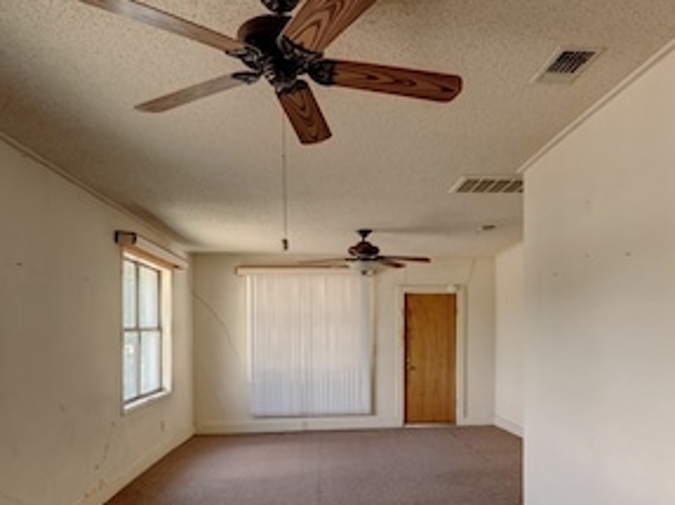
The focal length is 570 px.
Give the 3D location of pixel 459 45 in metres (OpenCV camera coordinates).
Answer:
(0.47, -0.74, 2.23)

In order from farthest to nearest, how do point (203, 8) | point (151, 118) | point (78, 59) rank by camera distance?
point (151, 118), point (78, 59), point (203, 8)

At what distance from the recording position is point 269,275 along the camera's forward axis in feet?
24.8

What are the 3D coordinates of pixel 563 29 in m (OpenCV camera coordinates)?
(0.81, -0.77, 2.10)

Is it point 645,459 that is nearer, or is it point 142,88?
point 645,459

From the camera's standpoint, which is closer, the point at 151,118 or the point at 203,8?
the point at 203,8

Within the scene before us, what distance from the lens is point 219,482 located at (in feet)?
16.0

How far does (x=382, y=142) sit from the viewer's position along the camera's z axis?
10.8 feet

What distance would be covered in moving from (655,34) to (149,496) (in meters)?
4.53

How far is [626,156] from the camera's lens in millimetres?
2508

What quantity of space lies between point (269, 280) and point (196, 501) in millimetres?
3576

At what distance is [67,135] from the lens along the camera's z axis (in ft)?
10.8

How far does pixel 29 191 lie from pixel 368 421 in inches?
204

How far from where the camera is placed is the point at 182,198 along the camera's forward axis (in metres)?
4.71

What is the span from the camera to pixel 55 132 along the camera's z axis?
3.26 metres

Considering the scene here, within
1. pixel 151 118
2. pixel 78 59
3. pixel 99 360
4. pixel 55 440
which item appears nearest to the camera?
pixel 78 59

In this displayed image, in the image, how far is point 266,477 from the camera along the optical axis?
4993 mm

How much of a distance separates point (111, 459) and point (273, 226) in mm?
2564

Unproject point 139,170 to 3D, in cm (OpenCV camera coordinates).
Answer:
(-127, -49, 395)

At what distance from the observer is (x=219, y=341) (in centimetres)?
749

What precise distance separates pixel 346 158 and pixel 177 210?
2129 mm

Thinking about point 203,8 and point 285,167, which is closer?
point 203,8

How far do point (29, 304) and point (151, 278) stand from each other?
9.29ft
